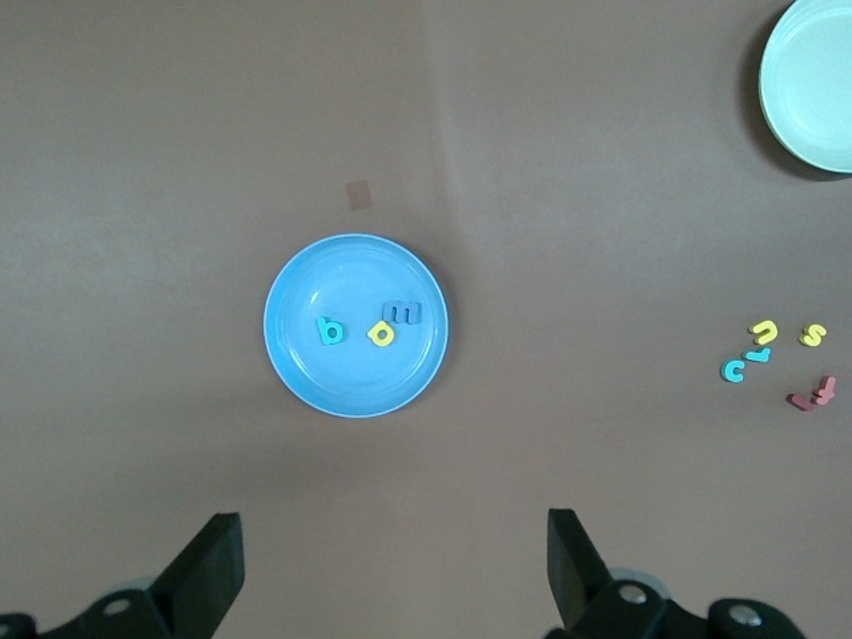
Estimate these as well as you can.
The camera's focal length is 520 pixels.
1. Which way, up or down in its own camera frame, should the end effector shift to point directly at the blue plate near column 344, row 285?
Up
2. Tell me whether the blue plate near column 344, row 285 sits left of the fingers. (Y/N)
Y
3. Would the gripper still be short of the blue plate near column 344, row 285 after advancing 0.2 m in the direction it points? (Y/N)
Y
